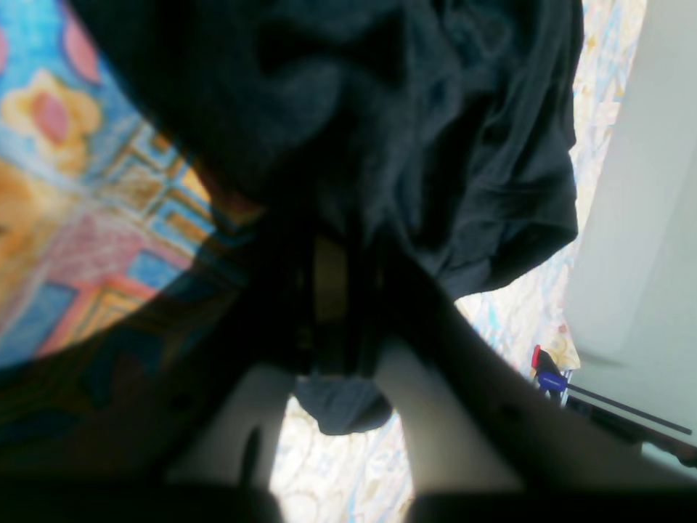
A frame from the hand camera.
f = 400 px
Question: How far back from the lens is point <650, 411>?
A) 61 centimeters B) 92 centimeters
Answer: A

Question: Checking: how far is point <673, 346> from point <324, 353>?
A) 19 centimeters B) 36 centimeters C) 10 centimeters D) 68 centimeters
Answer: D

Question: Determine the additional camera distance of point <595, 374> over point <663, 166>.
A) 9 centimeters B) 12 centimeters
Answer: B

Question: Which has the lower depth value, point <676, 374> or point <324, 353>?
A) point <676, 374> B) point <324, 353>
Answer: B

